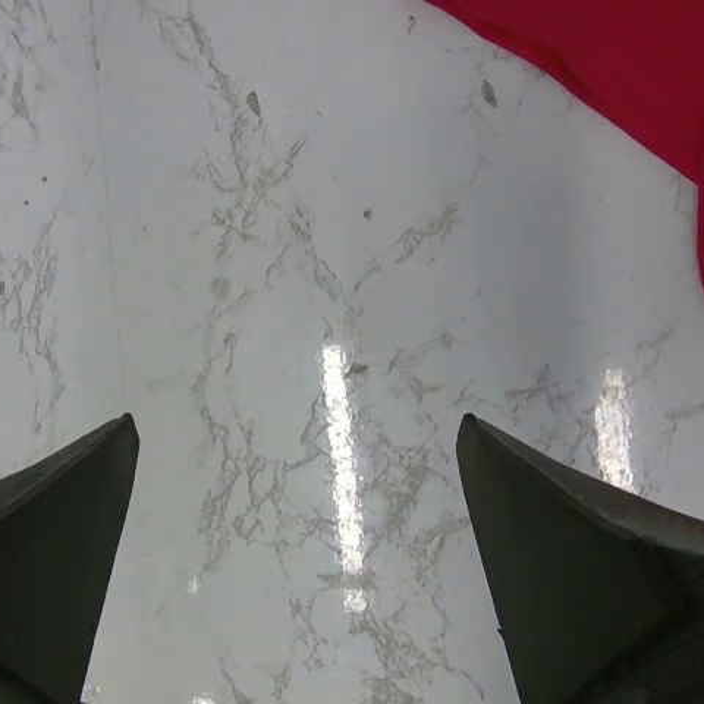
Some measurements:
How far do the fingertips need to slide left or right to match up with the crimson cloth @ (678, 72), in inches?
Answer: Probably 6.3 in to the right.
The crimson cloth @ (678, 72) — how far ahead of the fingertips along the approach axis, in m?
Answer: Something like 0.159 m.
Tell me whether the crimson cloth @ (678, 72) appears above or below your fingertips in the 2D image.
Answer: The crimson cloth @ (678, 72) appears above the fingertips in the 2D image.
